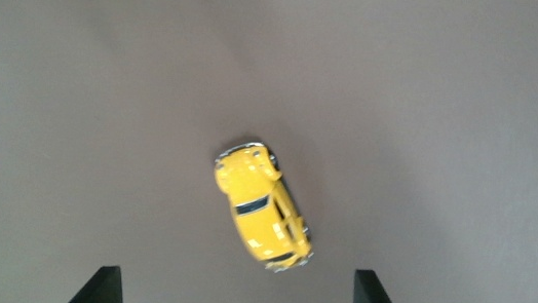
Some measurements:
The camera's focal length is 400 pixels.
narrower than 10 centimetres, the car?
yep
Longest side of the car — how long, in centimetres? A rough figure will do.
11 centimetres
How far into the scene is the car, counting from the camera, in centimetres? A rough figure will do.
30 centimetres
